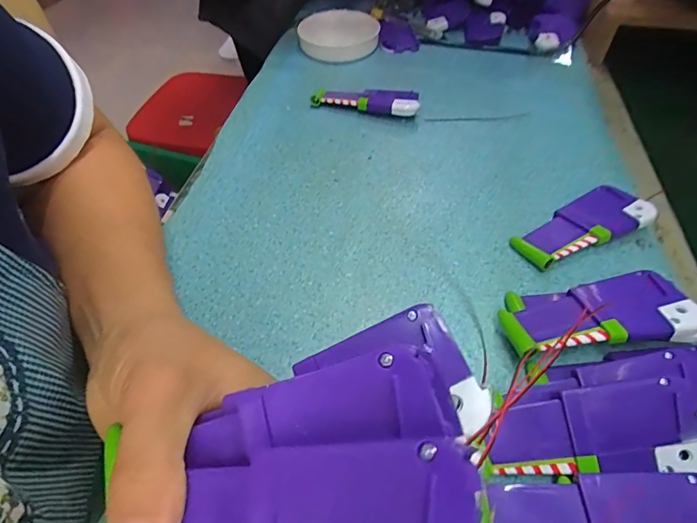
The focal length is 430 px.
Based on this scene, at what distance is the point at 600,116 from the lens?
0.498 m

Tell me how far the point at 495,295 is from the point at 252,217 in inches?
8.28

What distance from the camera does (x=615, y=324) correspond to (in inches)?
10.64

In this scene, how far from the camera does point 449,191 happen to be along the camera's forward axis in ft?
1.307

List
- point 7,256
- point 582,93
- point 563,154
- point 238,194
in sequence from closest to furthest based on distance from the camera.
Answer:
point 7,256 < point 238,194 < point 563,154 < point 582,93

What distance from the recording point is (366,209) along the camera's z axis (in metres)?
0.381

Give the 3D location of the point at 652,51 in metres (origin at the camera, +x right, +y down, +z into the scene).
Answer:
(0.450, -0.310, 0.636)

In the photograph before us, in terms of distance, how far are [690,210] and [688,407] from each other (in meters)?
0.979

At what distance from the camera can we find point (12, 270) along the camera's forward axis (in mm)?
188

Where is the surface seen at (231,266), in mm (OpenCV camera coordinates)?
(-91, 4, 338)

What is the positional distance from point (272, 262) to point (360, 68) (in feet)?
1.084

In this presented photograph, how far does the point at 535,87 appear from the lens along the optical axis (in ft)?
1.800

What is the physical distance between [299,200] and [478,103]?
25.7 cm

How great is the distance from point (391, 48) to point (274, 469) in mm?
601

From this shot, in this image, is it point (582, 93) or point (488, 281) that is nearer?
point (488, 281)

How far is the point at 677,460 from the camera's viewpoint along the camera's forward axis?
220 mm

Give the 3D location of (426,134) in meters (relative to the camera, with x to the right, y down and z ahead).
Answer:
(0.084, -0.137, 0.464)

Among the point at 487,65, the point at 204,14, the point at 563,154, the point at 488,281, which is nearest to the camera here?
the point at 488,281

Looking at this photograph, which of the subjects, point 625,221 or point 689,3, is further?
point 689,3

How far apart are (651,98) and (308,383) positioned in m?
0.852

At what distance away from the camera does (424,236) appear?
35.9cm

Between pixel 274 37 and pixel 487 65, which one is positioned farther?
pixel 274 37

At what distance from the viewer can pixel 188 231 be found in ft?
1.189
